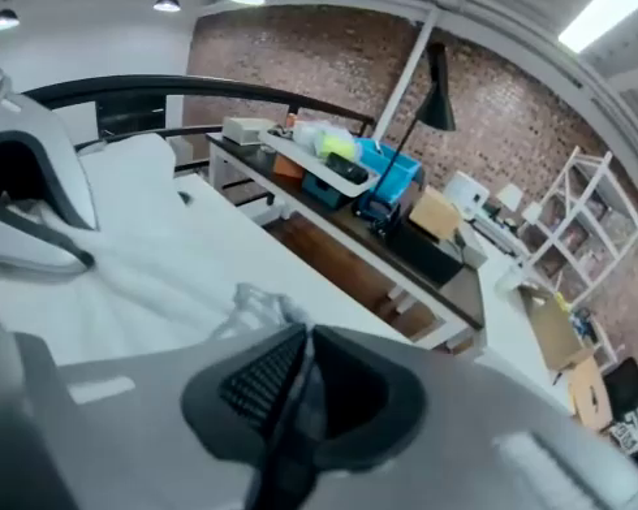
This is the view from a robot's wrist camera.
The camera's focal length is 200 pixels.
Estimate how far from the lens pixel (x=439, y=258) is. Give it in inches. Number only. 18.3
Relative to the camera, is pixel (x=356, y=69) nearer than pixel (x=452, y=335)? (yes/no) No
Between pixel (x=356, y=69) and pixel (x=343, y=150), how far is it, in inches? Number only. 98.1
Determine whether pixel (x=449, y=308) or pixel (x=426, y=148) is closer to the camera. pixel (x=449, y=308)
